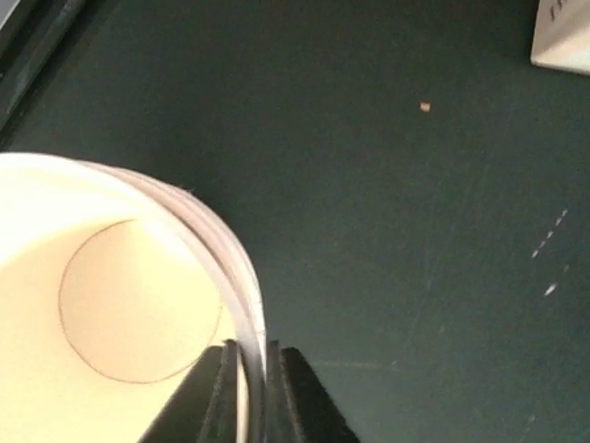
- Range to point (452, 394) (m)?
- About 0.282 meters from the camera.
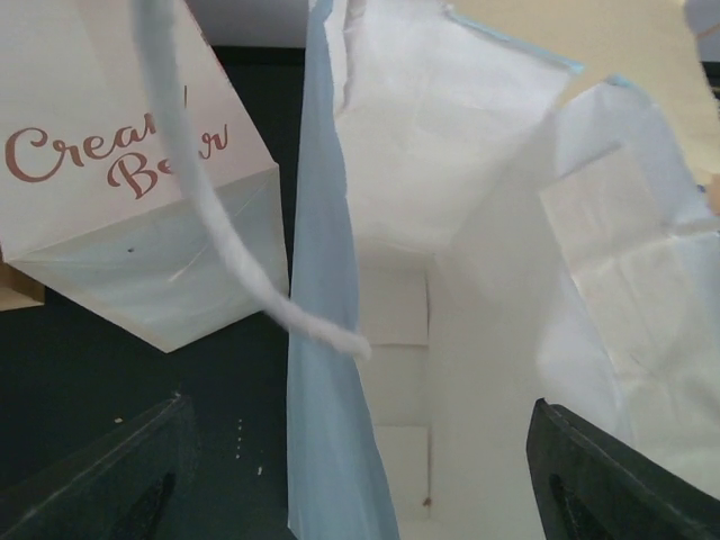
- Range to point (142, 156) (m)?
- About 0.197 meters from the camera.
